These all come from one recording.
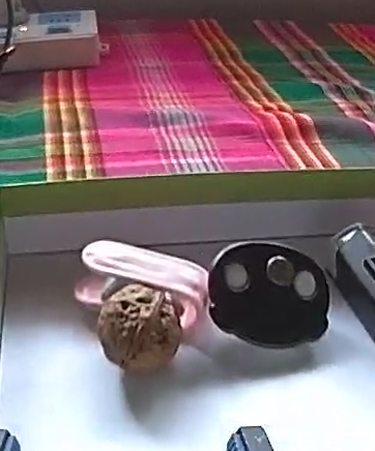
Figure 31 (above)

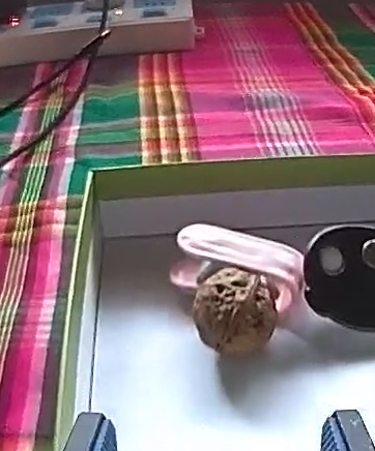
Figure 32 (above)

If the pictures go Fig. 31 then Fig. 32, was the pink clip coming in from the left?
yes
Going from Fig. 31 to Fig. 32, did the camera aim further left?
yes
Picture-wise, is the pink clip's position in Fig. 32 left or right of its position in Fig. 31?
right
